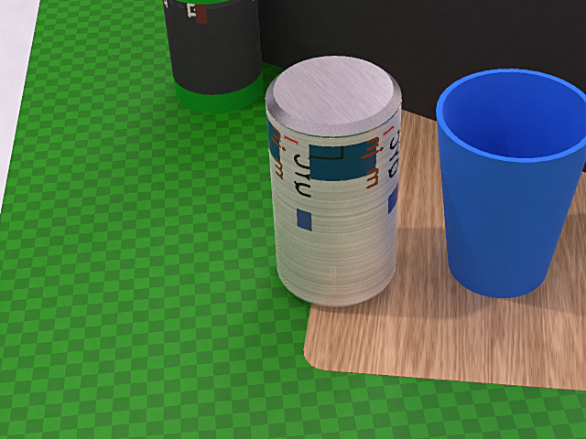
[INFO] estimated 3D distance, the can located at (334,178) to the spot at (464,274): 10.9 cm
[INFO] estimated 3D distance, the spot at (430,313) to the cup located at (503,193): 8.7 cm
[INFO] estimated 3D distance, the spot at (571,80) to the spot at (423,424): 23.0 cm
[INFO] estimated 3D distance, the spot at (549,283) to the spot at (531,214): 7.2 cm
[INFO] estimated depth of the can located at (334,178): 49.7 cm
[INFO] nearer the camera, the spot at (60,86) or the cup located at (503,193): The cup located at (503,193)
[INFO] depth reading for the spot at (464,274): 56.1 cm
